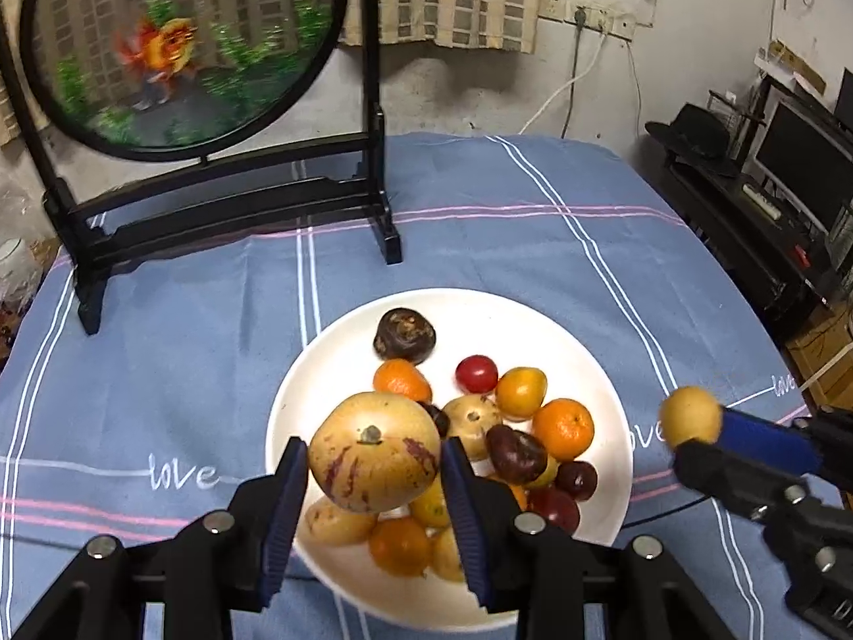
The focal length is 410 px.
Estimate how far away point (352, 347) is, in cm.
31.3
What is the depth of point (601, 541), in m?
0.206
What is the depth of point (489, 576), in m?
0.067
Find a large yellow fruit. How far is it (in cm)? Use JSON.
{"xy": [374, 452], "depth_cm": 11.1}
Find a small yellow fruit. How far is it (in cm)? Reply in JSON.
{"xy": [688, 413], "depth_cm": 10.4}
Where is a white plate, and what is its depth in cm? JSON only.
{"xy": [472, 321], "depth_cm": 32.7}
